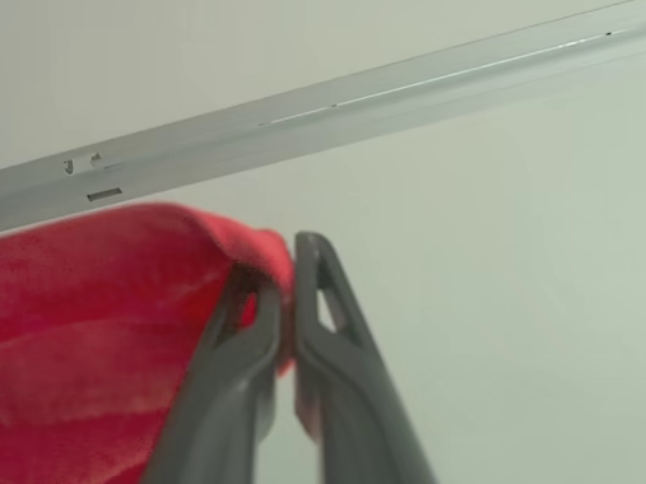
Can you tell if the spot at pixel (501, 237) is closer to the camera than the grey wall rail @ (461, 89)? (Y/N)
N
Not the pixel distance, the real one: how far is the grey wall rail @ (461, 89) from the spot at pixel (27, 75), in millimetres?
approx 394 millimetres
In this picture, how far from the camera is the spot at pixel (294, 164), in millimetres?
Depth: 627 millimetres.
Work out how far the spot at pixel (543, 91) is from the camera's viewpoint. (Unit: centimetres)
It's about 61.1 centimetres away.
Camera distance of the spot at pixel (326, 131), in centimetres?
It's 60.5 centimetres away.
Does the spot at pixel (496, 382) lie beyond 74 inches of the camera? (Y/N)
N
